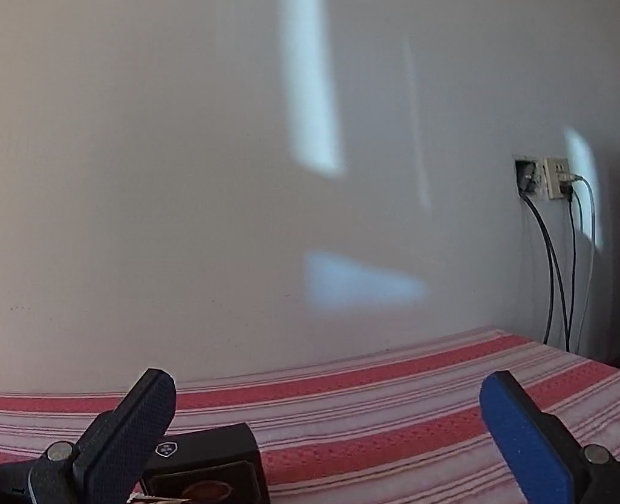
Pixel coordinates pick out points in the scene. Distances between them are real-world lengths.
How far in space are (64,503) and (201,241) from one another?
18.82 inches

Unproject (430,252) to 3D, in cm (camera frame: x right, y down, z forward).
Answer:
(19.5, -0.1, 58.3)

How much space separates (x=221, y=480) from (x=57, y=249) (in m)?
0.428

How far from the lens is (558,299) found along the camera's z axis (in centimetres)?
65.4

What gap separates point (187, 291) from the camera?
1.663 ft

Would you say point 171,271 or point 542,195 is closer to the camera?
point 171,271

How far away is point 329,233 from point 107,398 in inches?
16.26

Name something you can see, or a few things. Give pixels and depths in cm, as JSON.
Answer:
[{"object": "black box", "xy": [207, 471], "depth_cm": 21.7}]

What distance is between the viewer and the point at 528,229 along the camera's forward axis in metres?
0.630

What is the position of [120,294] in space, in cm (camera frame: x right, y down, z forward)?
(-27.4, 5.9, 48.6)

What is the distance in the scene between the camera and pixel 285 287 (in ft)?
1.758

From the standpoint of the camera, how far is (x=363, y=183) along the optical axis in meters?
0.554

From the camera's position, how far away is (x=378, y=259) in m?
0.564

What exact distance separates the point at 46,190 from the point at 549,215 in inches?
35.42

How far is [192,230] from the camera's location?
1.655ft

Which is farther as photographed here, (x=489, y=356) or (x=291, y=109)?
(x=291, y=109)

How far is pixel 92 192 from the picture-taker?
1.544 ft
